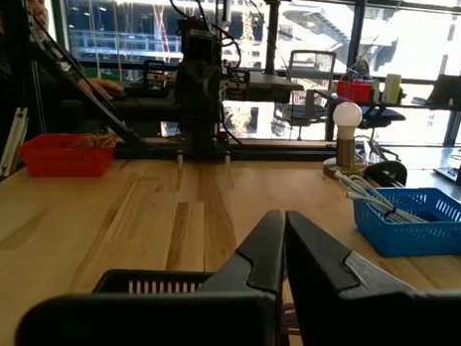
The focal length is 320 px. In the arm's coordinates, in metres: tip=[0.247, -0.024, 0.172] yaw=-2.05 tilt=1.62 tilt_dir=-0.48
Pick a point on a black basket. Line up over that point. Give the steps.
Black basket: at (127, 281)
Going straight down, the gripper lands: below the image
Error right in the image ≈ -0.117 m
Error up in the image ≈ 0.143 m
Image right, in the arm's axes = (cos(yaw), sin(yaw)) = (cos(-2.05), sin(-2.05)) = (-0.461, -0.887)
Image up, in the arm's axes = (-sin(yaw), cos(yaw)) = (0.887, -0.461)
Move = error right * image right + error up * image up = -0.117 * (-0.461, -0.887) + 0.143 * (0.887, -0.461) = (0.181, 0.038) m
Target = tip + move = (0.247, -0.024) + (0.181, 0.038) = (0.428, 0.014) m
Length of the move = sqrt(0.181^2 + 0.038^2) = 0.185 m
Lined up before the move (within 0.02 m)? 0.185 >= 0.02, so no
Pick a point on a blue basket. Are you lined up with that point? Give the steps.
Blue basket: at (443, 236)
Going straight down, the gripper lands: below the image
Error right in the image ≈ 0.248 m
Error up in the image ≈ 0.278 m
Image right, in the arm's axes = (cos(yaw), sin(yaw)) = (cos(-2.05), sin(-2.05)) = (-0.461, -0.887)
Image up, in the arm's axes = (-sin(yaw), cos(yaw)) = (0.887, -0.461)
Move = error right * image right + error up * image up = 0.248 * (-0.461, -0.887) + 0.278 * (0.887, -0.461) = (0.132, -0.348) m
Target = tip + move = (0.247, -0.024) + (0.132, -0.348) = (0.379, -0.372) m
Length of the move = sqrt(0.132^2 + (-0.348)^2) = 0.372 m
Lined up (within 0.02 m)? 0.372 >= 0.02, so no
